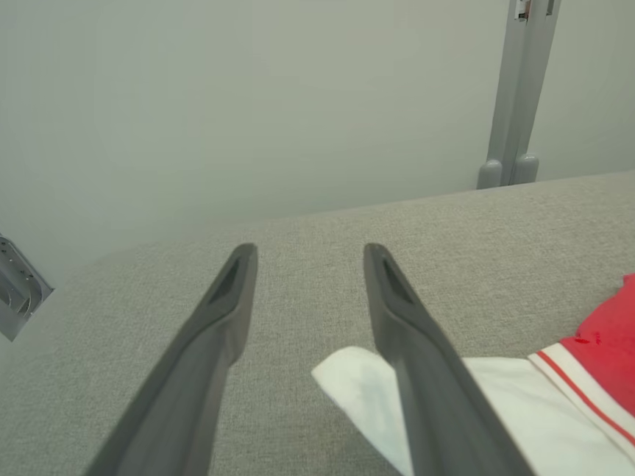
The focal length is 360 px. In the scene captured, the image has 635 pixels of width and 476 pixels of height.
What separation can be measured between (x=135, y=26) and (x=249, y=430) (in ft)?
1.837

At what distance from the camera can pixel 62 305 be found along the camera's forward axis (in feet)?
1.122

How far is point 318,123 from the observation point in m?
0.607

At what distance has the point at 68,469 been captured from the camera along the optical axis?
0.206 m

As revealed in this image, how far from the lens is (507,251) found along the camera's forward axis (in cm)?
29.6

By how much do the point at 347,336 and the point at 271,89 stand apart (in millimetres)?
452

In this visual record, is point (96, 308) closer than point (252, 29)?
Yes

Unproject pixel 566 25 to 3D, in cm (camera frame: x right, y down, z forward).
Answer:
(37.5, -32.0, 53.7)

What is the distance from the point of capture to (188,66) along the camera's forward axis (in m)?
0.538

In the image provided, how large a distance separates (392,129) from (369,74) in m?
0.103

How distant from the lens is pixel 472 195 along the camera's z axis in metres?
0.395

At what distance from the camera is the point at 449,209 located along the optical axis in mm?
370

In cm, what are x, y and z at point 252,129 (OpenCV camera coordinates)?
(-11.1, -18.6, 60.5)

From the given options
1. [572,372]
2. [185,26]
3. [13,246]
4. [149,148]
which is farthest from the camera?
[13,246]

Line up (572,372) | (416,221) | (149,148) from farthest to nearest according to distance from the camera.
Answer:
1. (149,148)
2. (416,221)
3. (572,372)

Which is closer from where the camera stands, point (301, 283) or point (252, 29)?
point (301, 283)

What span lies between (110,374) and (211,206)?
470 millimetres

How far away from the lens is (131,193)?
665mm

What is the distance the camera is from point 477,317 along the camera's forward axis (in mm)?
248

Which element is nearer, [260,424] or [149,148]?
[260,424]

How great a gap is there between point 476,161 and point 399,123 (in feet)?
0.564

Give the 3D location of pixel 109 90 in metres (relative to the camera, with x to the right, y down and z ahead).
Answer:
(-0.334, -0.237, 0.550)

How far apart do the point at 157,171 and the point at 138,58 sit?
191 millimetres
